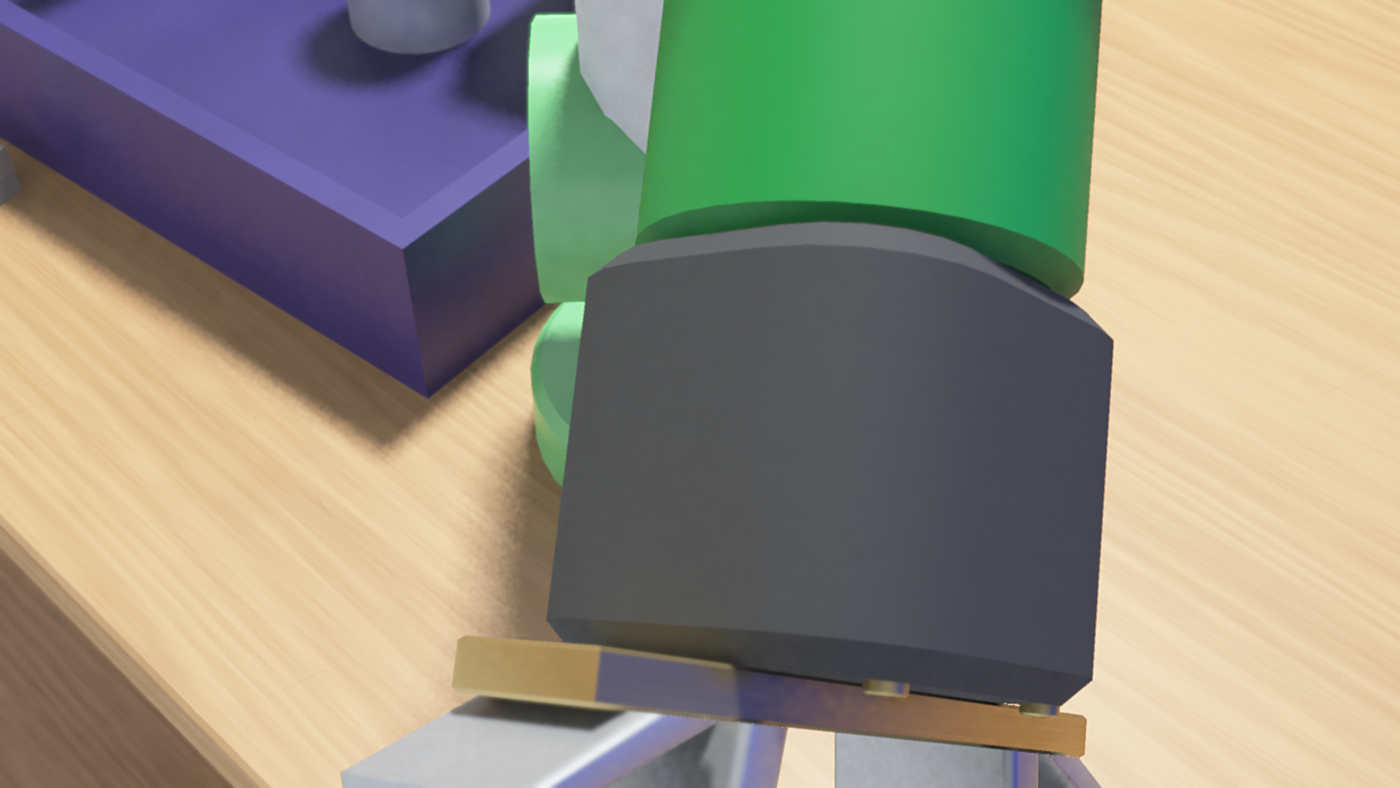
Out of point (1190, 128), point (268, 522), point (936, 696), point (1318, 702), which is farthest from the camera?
point (1190, 128)

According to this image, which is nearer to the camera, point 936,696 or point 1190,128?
point 936,696

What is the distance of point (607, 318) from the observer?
206mm

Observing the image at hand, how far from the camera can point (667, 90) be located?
0.214m

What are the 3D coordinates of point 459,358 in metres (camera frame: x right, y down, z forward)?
(-0.092, -0.014, 0.656)

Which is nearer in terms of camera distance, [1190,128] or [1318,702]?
[1318,702]

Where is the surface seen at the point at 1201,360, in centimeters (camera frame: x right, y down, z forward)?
(19.4, -1.3, 66.5)

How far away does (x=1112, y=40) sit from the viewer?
0.817 metres

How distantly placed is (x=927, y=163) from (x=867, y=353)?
0.025 meters

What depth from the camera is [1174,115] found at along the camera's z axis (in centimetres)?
77.5

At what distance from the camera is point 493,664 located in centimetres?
17.7

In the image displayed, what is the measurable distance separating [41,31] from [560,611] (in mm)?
577

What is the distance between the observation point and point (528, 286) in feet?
2.205

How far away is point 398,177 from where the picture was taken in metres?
0.741

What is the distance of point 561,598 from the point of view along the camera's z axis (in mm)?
202

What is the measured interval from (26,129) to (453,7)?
7.72 inches

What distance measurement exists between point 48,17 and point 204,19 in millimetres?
76

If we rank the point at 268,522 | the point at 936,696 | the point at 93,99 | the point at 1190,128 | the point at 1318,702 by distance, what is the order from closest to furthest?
the point at 936,696 < the point at 1318,702 < the point at 268,522 < the point at 93,99 < the point at 1190,128

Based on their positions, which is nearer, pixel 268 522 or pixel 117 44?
pixel 268 522

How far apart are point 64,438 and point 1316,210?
1.689 ft

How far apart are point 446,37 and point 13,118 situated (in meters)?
0.195

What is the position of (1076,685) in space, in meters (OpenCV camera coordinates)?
(0.045, 0.035, 0.207)

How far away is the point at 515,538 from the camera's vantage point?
60.4 cm
